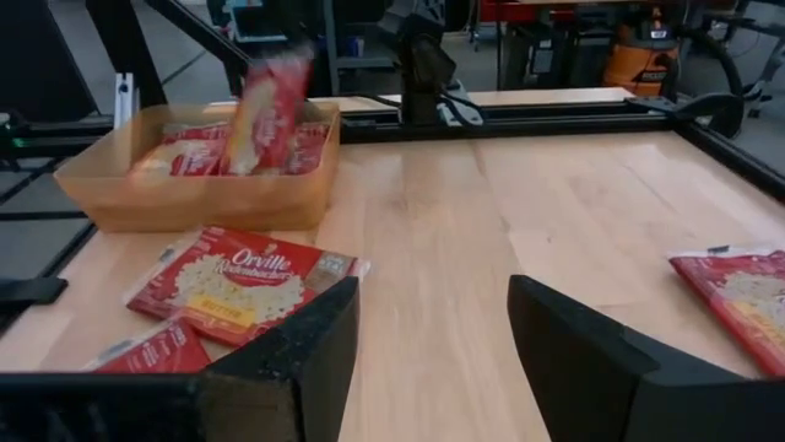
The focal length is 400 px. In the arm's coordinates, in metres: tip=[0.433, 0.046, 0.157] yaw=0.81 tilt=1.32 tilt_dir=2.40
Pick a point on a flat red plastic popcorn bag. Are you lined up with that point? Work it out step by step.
Flat red plastic popcorn bag: at (265, 113)
Going straight down, the gripper lands: below the picture
Error right in the picture ≈ -0.150 m
Error up in the picture ≈ 0.318 m
Picture right, in the arm's axes = (cos(yaw), sin(yaw)) = (cos(0.81), sin(0.81)) = (0.689, 0.724)
Picture up, in the arm's axes = (-sin(yaw), cos(yaw)) = (-0.724, 0.689)
Move = error right × picture right + error up × picture up = -0.150 × (0.689, 0.724) + 0.318 × (-0.724, 0.689) = (-0.334, 0.111) m
Target = tip + move = (0.433, 0.046) + (-0.334, 0.111) = (0.099, 0.157) m
Length of the move = √((-0.334)² + 0.111²) = 0.352 m
Lined up (within 0.02 m)? 0.352 ≥ 0.02, so no
